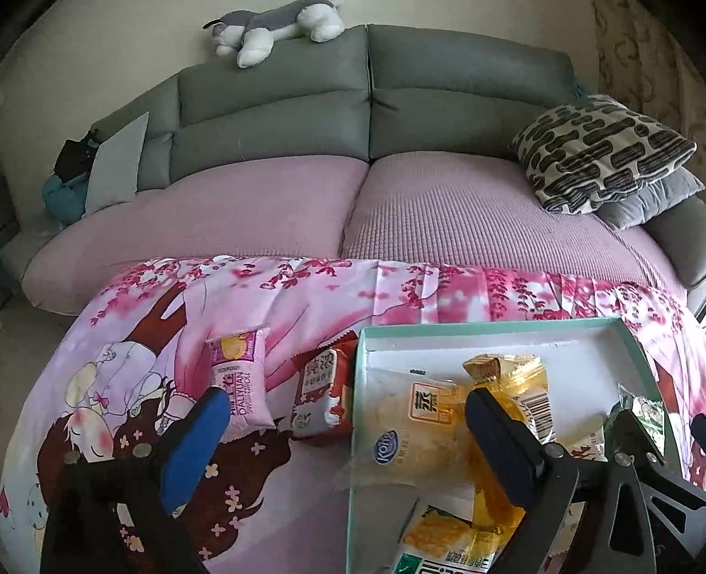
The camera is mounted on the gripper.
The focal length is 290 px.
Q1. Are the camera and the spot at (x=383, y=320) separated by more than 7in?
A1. yes

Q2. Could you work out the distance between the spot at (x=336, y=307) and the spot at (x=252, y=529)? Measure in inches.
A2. 8.5in

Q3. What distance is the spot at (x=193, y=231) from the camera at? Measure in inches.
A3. 18.9in

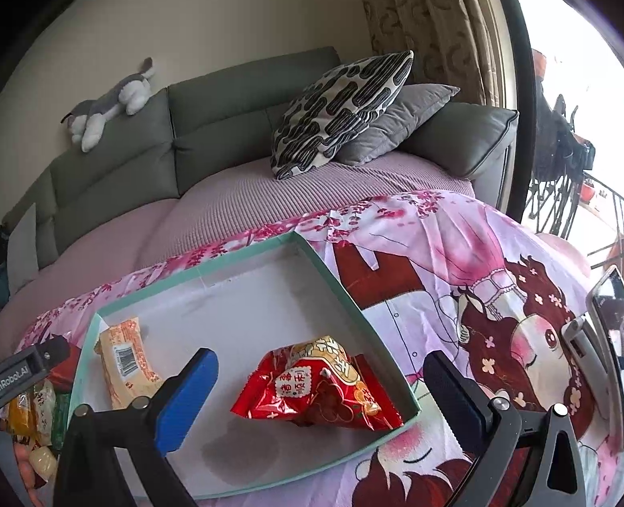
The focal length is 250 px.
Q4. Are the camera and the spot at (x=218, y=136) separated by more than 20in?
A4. yes

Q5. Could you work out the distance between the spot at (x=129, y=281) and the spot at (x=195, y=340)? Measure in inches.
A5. 9.2in

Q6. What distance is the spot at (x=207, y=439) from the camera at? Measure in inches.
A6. 5.0in

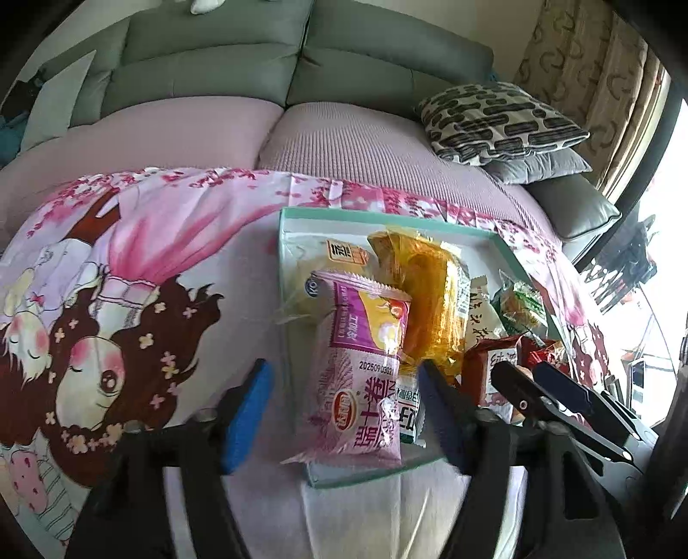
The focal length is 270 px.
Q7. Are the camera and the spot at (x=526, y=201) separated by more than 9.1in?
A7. yes

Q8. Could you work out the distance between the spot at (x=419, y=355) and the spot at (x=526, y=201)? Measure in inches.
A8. 24.9in

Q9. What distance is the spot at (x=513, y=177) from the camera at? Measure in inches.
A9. 20.1in

